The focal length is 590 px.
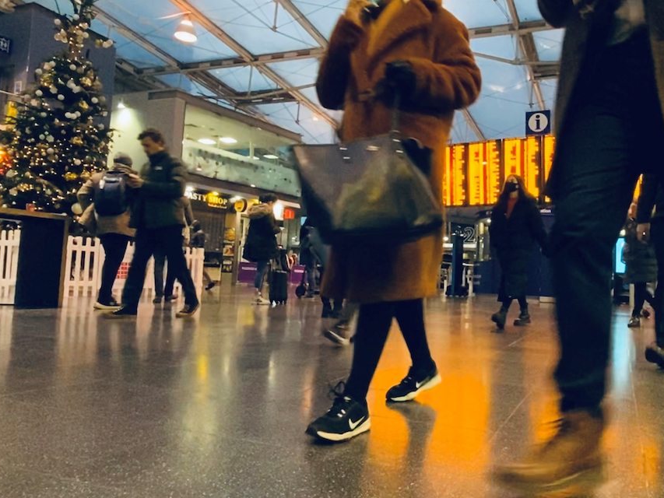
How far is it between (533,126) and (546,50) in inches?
255

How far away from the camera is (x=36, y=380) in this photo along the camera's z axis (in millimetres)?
2592

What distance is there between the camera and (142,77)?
21428 millimetres

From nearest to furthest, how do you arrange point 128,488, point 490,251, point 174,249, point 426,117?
point 128,488 < point 426,117 < point 174,249 < point 490,251

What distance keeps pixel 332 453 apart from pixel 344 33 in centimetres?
138

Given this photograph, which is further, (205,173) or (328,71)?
(205,173)

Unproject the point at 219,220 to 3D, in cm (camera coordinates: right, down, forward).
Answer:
(-434, -110, 2301)

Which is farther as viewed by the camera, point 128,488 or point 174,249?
point 174,249

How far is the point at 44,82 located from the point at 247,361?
8.10 meters

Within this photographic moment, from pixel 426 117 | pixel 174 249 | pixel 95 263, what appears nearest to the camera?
pixel 426 117

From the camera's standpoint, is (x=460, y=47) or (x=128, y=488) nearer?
(x=128, y=488)

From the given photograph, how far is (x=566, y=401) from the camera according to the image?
134 centimetres

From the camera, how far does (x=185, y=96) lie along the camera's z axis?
18.2m

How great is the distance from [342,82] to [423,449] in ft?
4.15

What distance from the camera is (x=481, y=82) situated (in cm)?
210

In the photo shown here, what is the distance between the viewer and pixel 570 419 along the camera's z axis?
1307 millimetres

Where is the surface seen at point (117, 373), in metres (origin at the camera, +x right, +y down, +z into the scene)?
(-1.01, 0.59, 2.80)

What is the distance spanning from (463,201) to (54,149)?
705 centimetres

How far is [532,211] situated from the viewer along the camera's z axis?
19.5ft

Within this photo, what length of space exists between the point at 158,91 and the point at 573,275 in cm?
1881

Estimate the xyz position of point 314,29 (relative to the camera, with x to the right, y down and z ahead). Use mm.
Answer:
(-471, -6077, 16385)

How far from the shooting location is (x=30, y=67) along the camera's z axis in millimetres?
17145

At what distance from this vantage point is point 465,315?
8.03m
